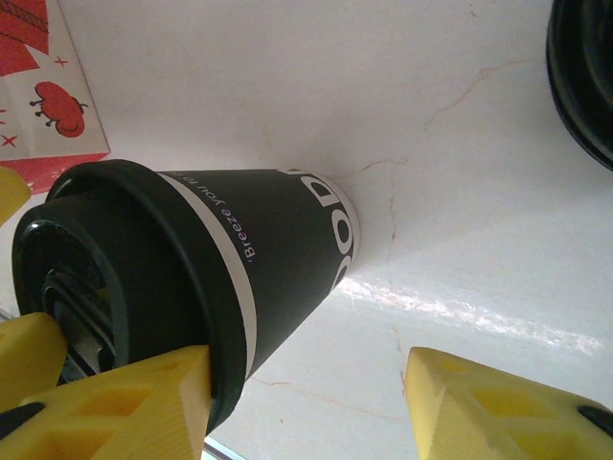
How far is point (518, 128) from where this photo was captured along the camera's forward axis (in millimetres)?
138

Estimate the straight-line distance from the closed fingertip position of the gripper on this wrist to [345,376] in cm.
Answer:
12.7

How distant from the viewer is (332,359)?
8.32 inches

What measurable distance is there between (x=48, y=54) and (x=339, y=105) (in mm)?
219

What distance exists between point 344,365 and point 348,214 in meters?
0.09

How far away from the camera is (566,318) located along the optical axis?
0.470 feet

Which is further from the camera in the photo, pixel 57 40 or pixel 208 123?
pixel 57 40

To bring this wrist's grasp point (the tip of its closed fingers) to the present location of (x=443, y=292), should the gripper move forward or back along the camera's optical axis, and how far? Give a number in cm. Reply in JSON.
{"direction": "forward", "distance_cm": 7.4}

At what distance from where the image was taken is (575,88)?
90 mm

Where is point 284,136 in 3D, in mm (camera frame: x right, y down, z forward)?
(-10, -48, 194)

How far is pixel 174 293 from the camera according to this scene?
8.9 centimetres

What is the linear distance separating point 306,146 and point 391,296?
8.5 cm

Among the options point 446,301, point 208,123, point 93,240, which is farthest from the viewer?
point 208,123

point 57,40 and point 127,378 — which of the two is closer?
point 127,378

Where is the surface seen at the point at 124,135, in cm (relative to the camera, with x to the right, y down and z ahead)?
(-12.9, -6.8, 26.8)

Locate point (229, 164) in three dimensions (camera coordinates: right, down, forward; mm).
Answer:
(-44, -38, 220)

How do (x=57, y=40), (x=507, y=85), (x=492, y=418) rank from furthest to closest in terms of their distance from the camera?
(x=57, y=40) → (x=507, y=85) → (x=492, y=418)

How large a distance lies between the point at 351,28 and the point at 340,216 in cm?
8.2

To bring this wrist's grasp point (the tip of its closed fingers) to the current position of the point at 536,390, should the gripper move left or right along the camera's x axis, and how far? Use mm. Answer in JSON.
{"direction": "right", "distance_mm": 42}

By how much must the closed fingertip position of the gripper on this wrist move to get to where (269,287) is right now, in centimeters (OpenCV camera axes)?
(-1.1, -1.7, 1.5)

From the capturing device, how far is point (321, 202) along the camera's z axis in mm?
156

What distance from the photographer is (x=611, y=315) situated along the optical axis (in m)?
0.14

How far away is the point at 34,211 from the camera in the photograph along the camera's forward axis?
96 mm

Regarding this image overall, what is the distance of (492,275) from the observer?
0.507 ft

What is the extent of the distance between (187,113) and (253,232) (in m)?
0.15

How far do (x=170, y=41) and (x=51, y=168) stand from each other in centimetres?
12.6

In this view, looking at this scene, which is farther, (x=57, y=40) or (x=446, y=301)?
(x=57, y=40)
